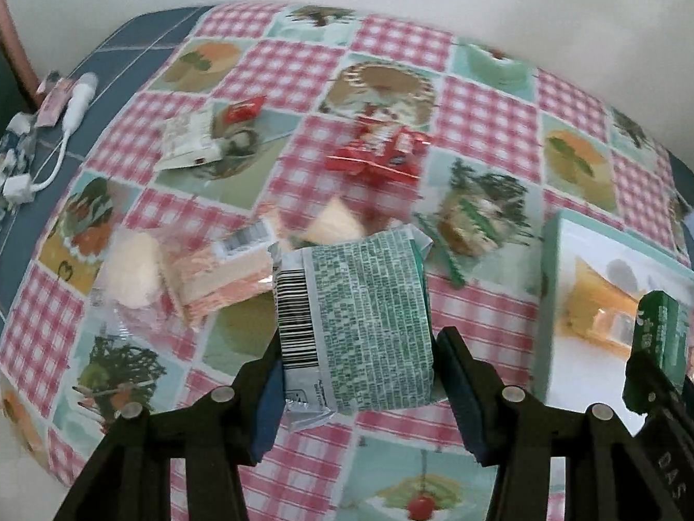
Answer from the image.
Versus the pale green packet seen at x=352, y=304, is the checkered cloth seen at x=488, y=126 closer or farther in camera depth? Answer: Farther.
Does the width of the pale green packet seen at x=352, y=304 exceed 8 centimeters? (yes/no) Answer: No.
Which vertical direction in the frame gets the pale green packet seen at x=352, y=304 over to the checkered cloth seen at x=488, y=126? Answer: Up.
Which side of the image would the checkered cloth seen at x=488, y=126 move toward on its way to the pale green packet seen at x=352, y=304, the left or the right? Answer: Left.
